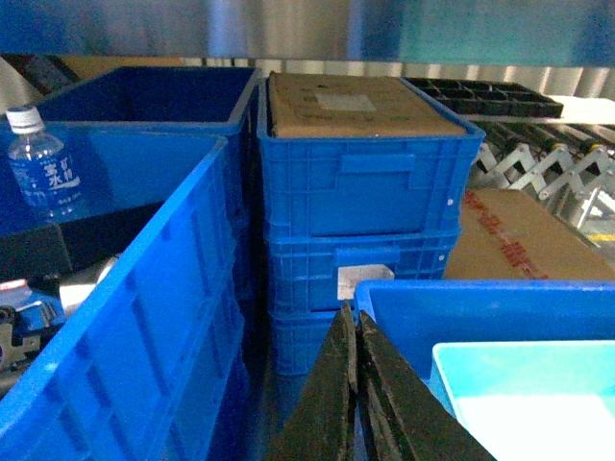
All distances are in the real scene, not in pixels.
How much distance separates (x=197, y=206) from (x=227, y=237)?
0.137 metres

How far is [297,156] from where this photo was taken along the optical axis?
53.0cm

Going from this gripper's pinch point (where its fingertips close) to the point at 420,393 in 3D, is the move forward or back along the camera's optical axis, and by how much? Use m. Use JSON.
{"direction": "back", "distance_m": 0.028}

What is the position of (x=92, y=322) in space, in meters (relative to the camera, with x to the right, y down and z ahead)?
(-0.135, 0.049, 0.237)

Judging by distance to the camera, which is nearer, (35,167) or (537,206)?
(35,167)

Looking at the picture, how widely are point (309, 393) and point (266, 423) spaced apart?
0.696m

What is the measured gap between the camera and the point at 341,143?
1.728 ft

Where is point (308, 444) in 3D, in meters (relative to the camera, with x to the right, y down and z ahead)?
(-0.001, 0.032, 0.062)

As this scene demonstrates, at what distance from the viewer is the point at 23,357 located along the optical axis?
40.9 cm

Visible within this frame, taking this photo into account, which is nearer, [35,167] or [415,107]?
[35,167]

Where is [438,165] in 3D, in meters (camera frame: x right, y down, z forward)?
(0.178, -0.110, 0.565)

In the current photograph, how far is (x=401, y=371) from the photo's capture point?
0.077 meters

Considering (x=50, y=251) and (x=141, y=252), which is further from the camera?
(x=50, y=251)

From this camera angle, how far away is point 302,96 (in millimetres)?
721

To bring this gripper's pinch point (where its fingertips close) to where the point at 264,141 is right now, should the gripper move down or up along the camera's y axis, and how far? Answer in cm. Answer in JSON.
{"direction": "up", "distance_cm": 15.4}

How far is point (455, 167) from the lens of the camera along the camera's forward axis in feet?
1.884

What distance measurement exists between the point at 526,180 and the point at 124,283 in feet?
3.672

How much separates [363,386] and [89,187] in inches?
23.47

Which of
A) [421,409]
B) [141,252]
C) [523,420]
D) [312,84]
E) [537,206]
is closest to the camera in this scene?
[421,409]

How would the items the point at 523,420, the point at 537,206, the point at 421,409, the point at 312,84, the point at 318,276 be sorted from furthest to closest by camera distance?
the point at 537,206, the point at 312,84, the point at 318,276, the point at 523,420, the point at 421,409

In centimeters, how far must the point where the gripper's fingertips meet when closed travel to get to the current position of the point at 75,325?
20.2

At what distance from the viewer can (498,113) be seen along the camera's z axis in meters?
1.148

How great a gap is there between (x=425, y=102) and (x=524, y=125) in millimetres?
603

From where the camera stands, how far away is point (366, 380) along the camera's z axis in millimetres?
85

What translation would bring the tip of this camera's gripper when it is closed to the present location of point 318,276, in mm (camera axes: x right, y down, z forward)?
(-4, 34, 535)

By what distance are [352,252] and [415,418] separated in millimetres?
541

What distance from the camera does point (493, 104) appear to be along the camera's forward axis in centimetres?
113.4
